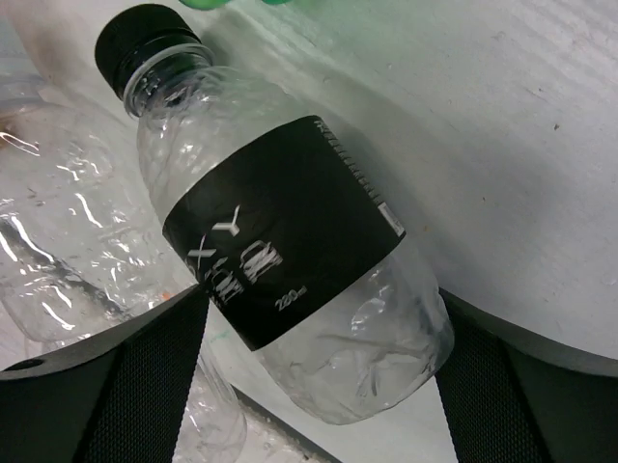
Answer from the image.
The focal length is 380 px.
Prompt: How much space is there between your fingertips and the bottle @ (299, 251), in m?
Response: 0.057

